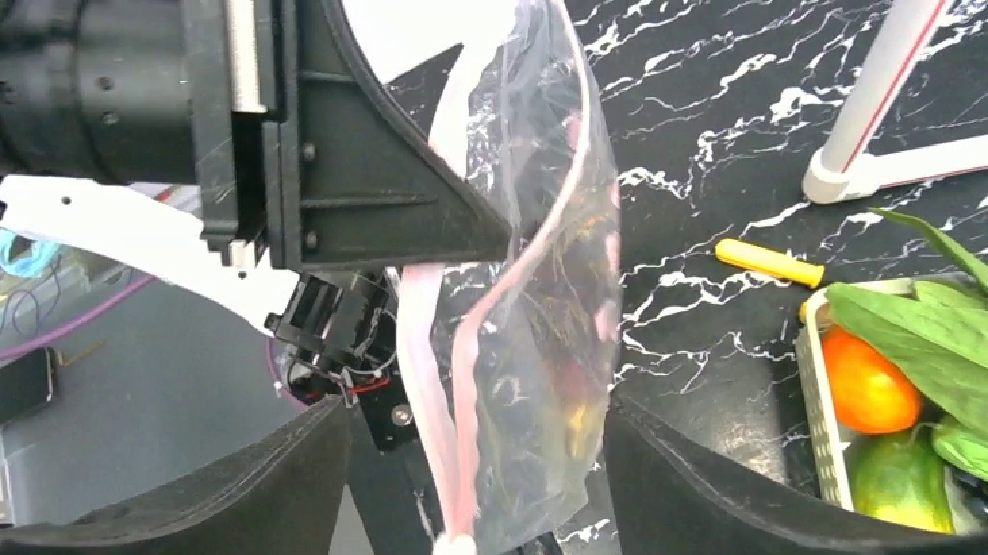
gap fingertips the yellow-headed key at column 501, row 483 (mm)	Yellow-headed key not found
the basket at column 814, row 392 side-to-side offset from the gripper axis (mm; use signs: + is right)	230
remaining stroke from the fingertips to the leaves at column 976, row 336 (mm)	115
